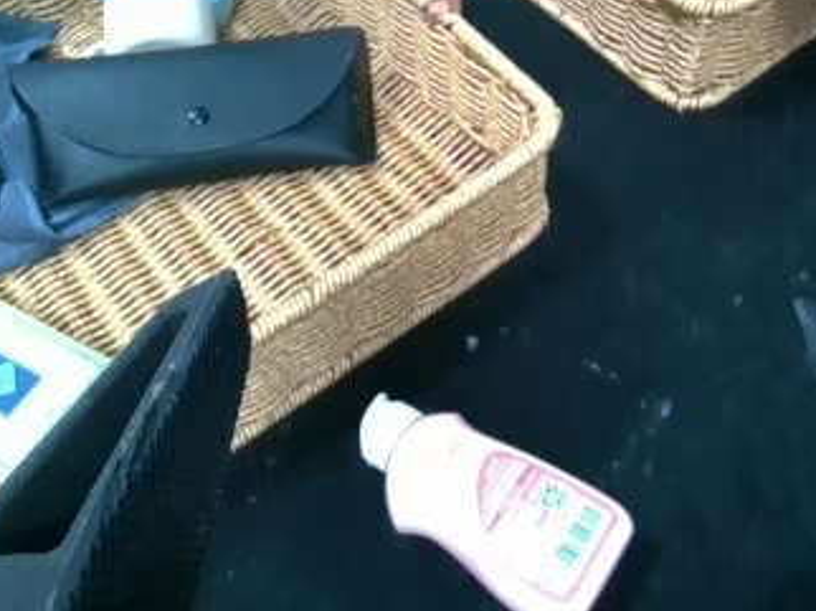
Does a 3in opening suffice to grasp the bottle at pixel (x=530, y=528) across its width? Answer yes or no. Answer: yes
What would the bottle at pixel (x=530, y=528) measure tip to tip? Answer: 11.1cm
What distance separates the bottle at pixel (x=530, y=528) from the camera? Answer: 30.0cm
